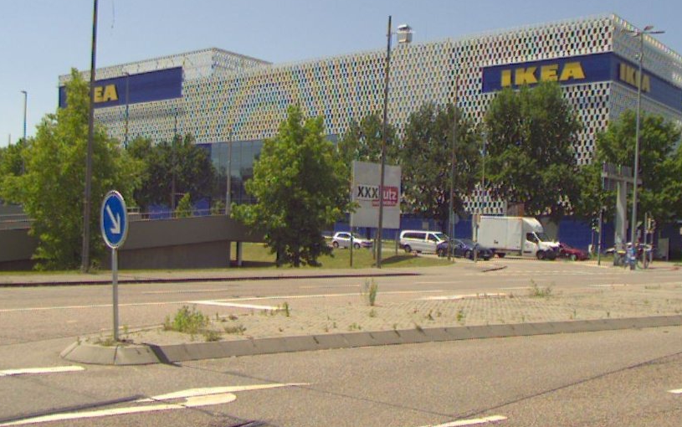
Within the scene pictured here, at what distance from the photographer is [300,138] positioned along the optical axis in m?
41.4

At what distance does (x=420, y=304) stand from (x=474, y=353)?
3718mm

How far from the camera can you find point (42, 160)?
3081 centimetres

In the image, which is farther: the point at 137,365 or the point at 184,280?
the point at 184,280

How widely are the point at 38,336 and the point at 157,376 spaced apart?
9.90ft

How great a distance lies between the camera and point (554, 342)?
11658mm

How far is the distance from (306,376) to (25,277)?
674 inches

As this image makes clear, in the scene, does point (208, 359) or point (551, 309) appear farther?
point (551, 309)

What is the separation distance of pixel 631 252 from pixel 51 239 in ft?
127

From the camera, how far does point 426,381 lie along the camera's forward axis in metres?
8.50

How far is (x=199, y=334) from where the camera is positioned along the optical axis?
9.97 meters

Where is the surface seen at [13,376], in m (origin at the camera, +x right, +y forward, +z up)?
(-3.16, 7.63, -1.51)

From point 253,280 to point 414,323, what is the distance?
12.3 m

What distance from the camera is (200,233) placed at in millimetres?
41390

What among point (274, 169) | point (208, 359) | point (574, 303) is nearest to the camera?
point (208, 359)

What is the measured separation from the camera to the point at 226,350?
9604 millimetres

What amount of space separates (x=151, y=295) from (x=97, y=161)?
52.2 feet

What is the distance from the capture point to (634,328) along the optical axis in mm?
13674

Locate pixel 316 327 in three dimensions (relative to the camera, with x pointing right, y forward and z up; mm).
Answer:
(-341, 11152, -1485)

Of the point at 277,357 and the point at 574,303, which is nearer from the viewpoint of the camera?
the point at 277,357

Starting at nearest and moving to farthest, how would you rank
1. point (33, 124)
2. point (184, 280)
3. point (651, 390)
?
point (651, 390)
point (184, 280)
point (33, 124)

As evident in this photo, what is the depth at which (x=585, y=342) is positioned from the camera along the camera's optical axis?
38.9 ft

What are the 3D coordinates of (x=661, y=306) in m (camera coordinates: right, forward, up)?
(6.10, 16.50, -1.75)
